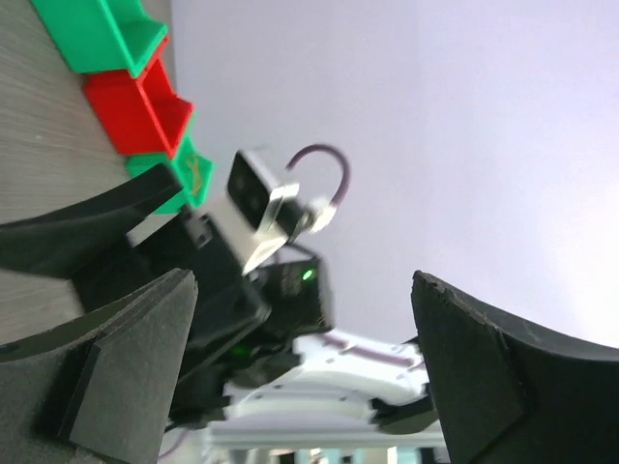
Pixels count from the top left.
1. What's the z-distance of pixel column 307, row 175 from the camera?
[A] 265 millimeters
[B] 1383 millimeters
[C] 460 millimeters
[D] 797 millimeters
[D] 797 millimeters
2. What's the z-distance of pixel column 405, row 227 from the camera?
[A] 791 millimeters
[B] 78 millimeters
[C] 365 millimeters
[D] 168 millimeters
[A] 791 millimeters
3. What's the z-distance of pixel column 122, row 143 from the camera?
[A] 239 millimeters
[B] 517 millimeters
[B] 517 millimeters
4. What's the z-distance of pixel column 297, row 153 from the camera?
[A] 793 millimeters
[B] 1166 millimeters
[A] 793 millimeters
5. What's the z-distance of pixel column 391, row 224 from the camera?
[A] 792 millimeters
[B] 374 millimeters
[A] 792 millimeters
